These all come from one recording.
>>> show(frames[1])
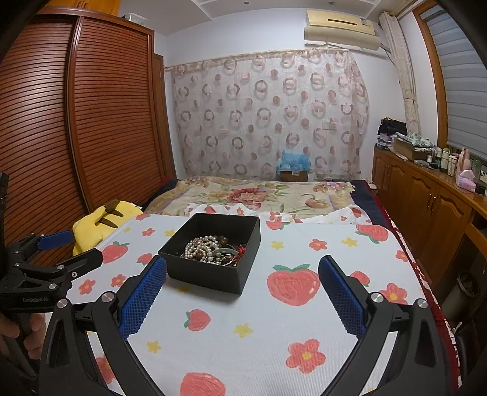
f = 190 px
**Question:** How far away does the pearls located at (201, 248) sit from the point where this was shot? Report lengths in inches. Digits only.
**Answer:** 11.7

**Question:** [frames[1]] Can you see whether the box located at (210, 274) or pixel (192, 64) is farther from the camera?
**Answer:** pixel (192, 64)

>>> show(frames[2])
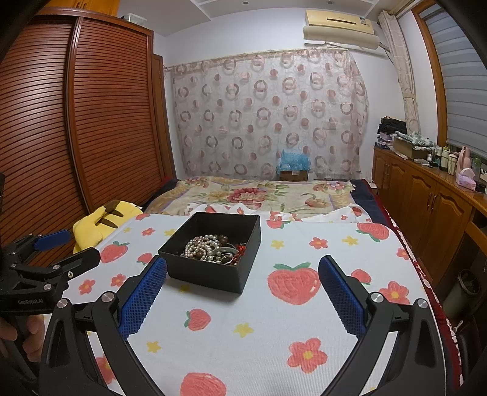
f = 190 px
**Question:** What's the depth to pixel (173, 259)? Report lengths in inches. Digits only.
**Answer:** 9.8

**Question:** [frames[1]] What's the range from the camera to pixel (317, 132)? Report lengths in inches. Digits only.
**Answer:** 72.8

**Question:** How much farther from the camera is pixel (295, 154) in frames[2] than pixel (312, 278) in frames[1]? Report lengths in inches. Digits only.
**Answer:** 69.0

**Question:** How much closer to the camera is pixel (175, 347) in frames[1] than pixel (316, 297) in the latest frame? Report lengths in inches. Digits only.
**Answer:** 1.9

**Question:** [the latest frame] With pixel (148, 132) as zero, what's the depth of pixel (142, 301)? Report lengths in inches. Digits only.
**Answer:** -42.9

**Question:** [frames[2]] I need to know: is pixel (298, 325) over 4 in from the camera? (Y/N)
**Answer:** Y

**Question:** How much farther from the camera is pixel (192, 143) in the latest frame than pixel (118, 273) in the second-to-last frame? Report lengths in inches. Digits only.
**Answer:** 76.1

